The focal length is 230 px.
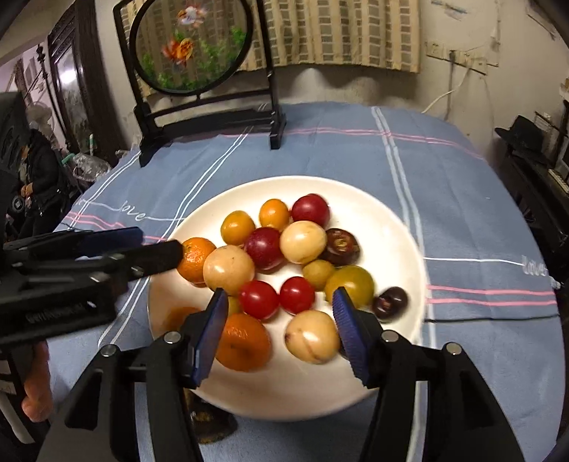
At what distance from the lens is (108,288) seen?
7.1cm

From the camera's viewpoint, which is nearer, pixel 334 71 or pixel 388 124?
pixel 388 124

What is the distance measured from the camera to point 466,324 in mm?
147

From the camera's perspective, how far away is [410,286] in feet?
0.557

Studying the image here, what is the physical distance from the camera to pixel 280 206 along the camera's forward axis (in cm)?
23.9

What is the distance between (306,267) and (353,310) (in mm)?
102

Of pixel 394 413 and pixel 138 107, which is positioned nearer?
pixel 394 413

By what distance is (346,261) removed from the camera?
0.666ft

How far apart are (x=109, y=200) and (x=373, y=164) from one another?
0.509 m

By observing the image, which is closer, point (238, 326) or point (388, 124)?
point (238, 326)

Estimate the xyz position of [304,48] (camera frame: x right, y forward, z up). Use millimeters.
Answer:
(91, 764, 798)

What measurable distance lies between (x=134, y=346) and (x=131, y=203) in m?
0.278

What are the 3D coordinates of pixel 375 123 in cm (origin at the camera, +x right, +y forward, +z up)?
(19.5, 42.5, 22.9)

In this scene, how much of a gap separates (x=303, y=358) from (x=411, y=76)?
3.708ft

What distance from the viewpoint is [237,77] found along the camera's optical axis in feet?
3.060

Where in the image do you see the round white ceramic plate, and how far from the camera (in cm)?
[393, 229], 21.1 cm

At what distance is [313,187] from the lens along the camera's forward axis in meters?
0.272

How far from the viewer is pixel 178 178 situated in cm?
37.2
